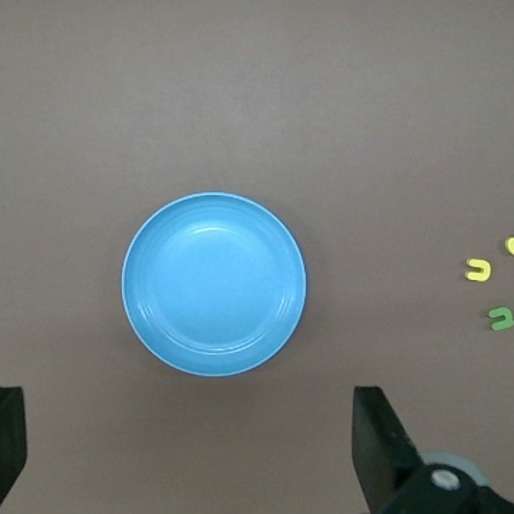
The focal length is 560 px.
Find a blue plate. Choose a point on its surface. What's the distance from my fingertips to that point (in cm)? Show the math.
Where the fingertips would meet: pixel (190, 399), depth ≈ 16.4 cm
Blue plate: pixel (213, 272), depth ≈ 61.2 cm
Forward = object depth - fingertip depth = 61.2 - 16.4 = 44.8 cm
Right of the fingertips ≈ -0.3 cm
Down from the fingertips ≈ 2.9 cm
Total distance = sqrt(forward^2 + right^2 + down^2) = sqrt(44.8^2 + (-0.3)^2 + 2.9^2) = 44.9 cm
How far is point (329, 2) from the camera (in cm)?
61.5
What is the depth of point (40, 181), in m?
0.624
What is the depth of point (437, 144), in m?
0.612
